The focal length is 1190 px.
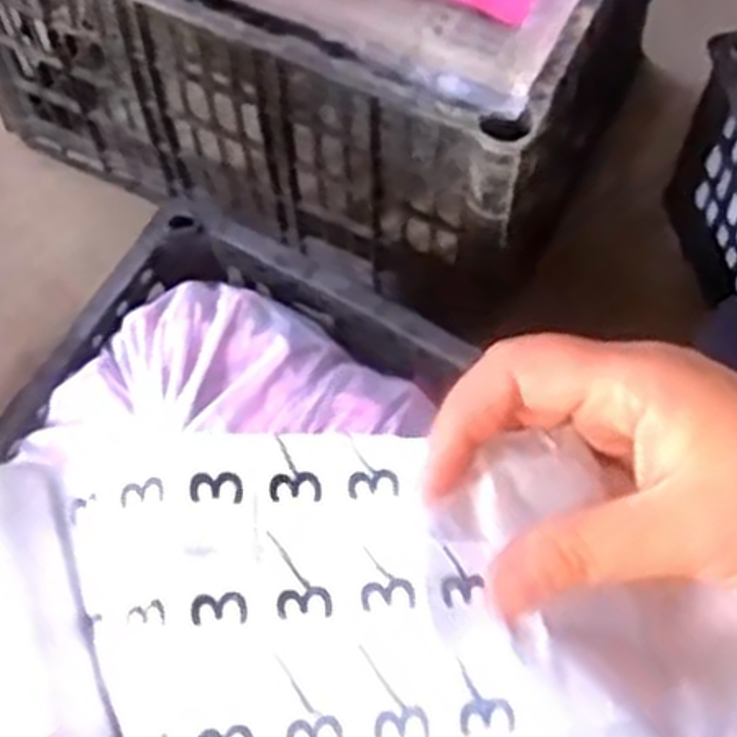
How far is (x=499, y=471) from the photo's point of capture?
33.9cm

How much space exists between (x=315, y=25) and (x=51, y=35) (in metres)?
0.23

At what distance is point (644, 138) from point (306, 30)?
394 mm

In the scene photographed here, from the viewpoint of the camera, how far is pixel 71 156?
1004 mm

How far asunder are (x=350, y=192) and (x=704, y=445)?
1.828ft

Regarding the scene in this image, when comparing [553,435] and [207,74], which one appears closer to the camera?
[553,435]

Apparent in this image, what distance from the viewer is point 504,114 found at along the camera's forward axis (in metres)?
0.71

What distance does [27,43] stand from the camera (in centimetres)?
87.4

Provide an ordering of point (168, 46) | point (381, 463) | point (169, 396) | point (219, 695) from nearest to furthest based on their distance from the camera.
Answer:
point (219, 695), point (381, 463), point (169, 396), point (168, 46)

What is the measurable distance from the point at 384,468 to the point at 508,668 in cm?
6.2

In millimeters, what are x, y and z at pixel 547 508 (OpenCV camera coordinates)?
(49, 38, 336)

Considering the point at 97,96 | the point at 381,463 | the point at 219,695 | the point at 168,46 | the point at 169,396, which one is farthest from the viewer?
the point at 97,96

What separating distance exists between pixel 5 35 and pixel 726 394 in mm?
714

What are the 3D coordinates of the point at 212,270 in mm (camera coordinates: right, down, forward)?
(-93, -59, 702)

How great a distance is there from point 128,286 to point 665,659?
1.378 feet

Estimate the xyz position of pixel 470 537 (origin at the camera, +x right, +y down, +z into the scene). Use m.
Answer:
(0.028, 0.045, 0.332)

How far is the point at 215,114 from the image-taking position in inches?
32.98

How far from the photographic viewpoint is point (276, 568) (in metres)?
0.32

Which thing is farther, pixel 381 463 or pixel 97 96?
pixel 97 96

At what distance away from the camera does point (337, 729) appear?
0.31 metres

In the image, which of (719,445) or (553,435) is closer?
(719,445)

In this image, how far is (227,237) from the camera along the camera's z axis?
0.68 m

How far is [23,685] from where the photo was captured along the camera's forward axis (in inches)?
12.25
